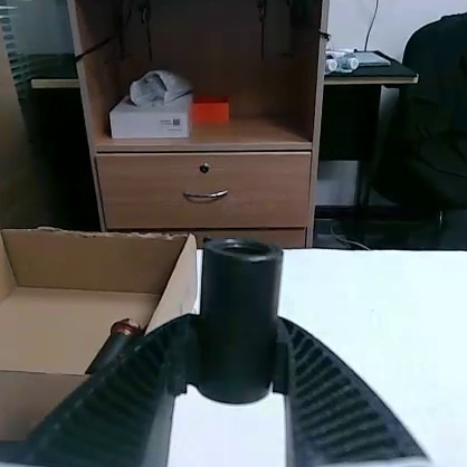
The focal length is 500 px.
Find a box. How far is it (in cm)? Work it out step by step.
Location: (168, 121)
Endpoints: (110, 118), (189, 115)
Apparent span = √((189 - 110)² + (118 - 115)²) = 79 px
Real span ≈ 18.4 cm
Depth = focal length × real span / apparent span = 500 × 18.4 / 79 = 116.5 cm
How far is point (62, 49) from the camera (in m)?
1.885
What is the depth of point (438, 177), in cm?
155.7
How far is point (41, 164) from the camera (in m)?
1.638
